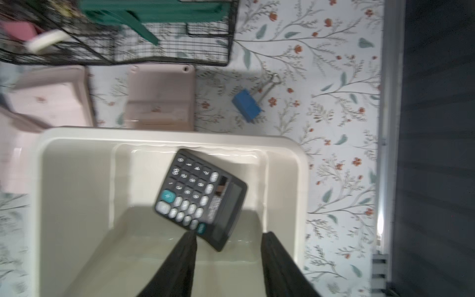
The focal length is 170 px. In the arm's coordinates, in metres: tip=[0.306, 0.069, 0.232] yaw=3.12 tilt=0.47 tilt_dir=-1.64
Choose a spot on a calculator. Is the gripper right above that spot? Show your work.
Calculator: at (201, 194)
Going straight down, the gripper lands at: (228, 176)
Error right in the image ≈ -0.045 m
Error up in the image ≈ -0.029 m
Image right, in the arm's axes = (cos(yaw), sin(yaw)) = (cos(3.12), sin(3.12)) = (-1.000, 0.022)
Image up, in the arm's axes = (-sin(yaw), cos(yaw)) = (-0.022, -1.000)
Move = error right × image right + error up × image up = -0.045 × (-1.000, 0.022) + (-0.029) × (-0.022, -1.000) = (0.046, 0.028) m
New position = tip + move = (0.306, 0.069) + (0.046, 0.028) = (0.352, 0.097) m
Length of the move = √(0.046² + 0.028²) = 0.054 m
Lined up (within 0.02 m)? 0.054 ≥ 0.02, so no
